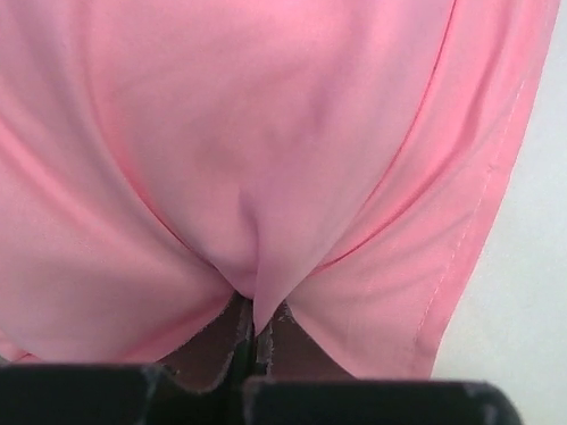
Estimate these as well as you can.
Please compare pixel (46, 153) and pixel (234, 344) and say which is nearer to the camera.
=> Pixel (234, 344).
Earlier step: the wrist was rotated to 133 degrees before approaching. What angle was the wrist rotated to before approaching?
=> 133 degrees
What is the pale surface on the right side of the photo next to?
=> It is next to the stitched edge of the pink cloth.
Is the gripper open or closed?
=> The gripper is closed, or nearly so.
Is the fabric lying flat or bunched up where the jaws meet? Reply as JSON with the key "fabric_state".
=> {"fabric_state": "bunched up"}
